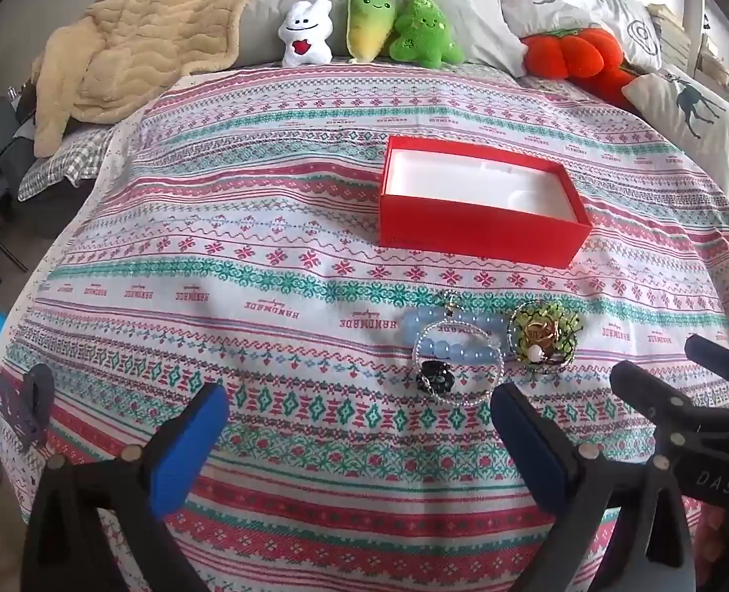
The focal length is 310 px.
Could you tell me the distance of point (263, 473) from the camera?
0.147m

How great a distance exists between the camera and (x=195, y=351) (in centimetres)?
19.9

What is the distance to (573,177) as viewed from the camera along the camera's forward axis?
314mm

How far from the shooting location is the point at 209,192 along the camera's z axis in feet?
0.968

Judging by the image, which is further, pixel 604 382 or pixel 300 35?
pixel 300 35

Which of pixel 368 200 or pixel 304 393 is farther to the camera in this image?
pixel 368 200

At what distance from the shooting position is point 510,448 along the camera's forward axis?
0.087 m

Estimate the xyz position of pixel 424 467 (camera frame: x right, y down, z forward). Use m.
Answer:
(0.034, 0.095, 0.152)

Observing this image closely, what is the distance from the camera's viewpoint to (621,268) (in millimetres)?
230

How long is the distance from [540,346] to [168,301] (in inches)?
11.35

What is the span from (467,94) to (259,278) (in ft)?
1.346

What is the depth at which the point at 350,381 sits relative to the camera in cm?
18.8

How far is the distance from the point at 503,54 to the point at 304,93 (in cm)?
56.0

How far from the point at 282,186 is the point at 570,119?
47.3 centimetres

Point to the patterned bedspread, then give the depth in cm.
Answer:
(269, 294), 22.5 cm

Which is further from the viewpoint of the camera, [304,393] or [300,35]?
[300,35]

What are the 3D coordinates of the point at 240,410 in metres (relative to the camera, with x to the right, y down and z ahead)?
(-0.080, 0.074, 0.180)

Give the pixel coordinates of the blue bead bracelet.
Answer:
[442,346]

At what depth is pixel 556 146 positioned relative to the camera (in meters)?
0.350
